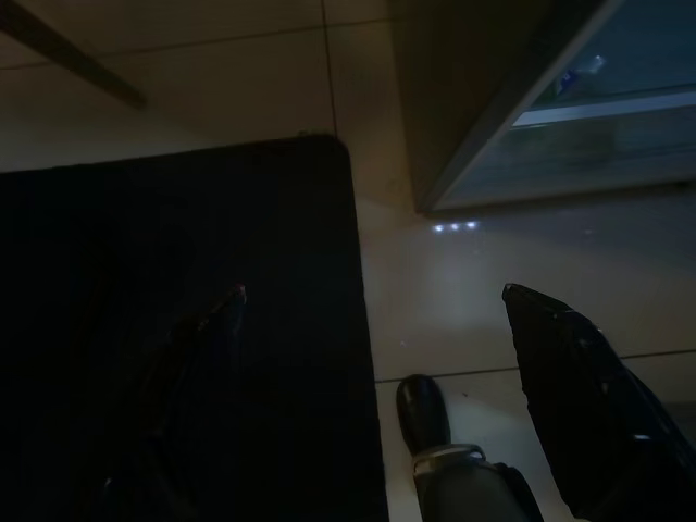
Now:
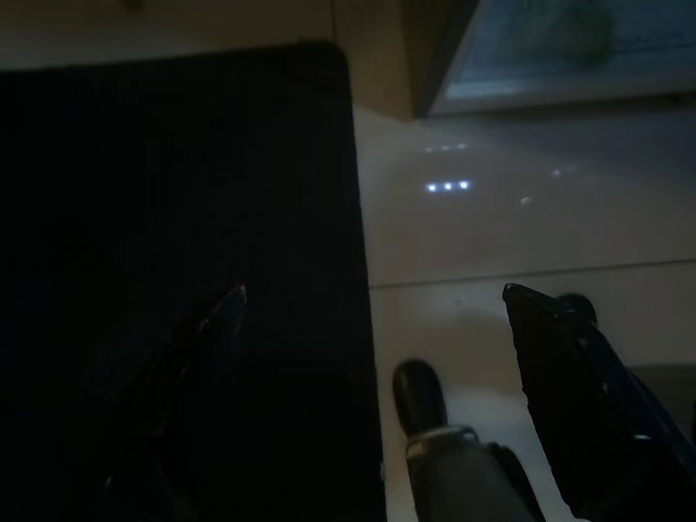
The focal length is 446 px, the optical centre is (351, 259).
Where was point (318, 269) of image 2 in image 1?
[324, 366]
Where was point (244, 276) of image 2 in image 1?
[250, 376]
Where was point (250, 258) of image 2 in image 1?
[256, 357]
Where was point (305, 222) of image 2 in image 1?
[309, 318]
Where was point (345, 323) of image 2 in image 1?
[353, 421]
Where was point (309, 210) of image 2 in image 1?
[313, 306]
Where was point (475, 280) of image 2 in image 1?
[484, 373]
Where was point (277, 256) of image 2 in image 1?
[283, 354]
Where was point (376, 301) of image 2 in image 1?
[384, 398]
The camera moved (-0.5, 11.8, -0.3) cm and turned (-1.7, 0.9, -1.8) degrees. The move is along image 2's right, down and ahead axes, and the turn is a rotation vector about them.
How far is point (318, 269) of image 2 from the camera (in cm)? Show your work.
In image 1: (324, 366)
Lens distortion: small
Without the rotation = (324, 366) rotated by (1.7, -0.9, 1.8) degrees = (314, 351)
Shift in y = 351 - 269 = 82 px
Pixels from centre = 351 - 259 = 92 px
Depth = (focal length × move down - pixels from centre × move ahead) / shift = (446 × 11.8 - 92 × (-0.3)) / 82 = (5262.8 - (-27.6)) / 82 = 5290.4 / 82 = 64.5 cm
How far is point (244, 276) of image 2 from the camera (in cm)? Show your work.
In image 1: (250, 376)
Lens distortion: small
Without the rotation = (250, 376) rotated by (1.7, -0.9, 1.8) degrees = (240, 359)
Shift in y = 359 - 276 = 83 px
Pixels from centre = 359 - 259 = 100 px
Depth = (focal length × move down - pixels from centre × move ahead) / shift = (446 × 11.8 - 100 × (-0.3)) / 83 = (5262.8 - (-30)) / 83 = 5292.8 / 83 = 63.8 cm
